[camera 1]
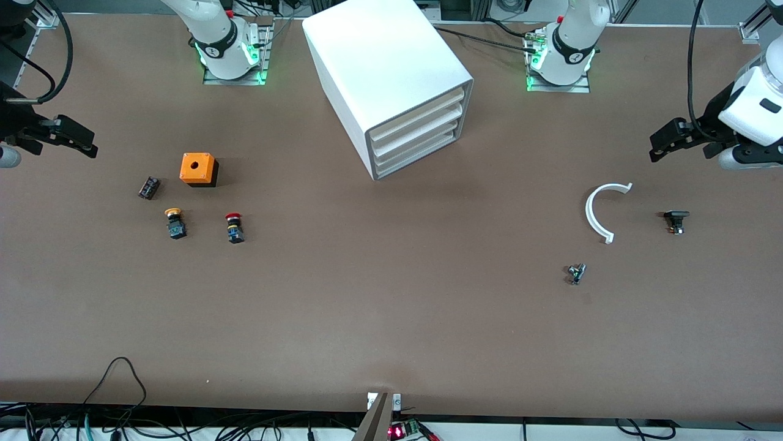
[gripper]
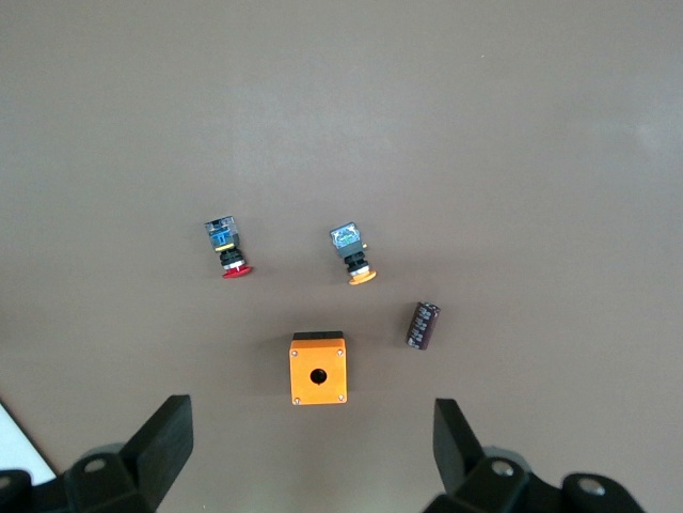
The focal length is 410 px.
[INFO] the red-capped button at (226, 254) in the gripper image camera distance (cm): 54
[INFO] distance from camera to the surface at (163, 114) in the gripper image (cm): 53
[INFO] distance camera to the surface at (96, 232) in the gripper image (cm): 56
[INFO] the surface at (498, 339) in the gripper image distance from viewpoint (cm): 61
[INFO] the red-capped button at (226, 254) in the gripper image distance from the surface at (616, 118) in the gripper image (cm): 56
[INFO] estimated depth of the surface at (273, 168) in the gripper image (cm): 55
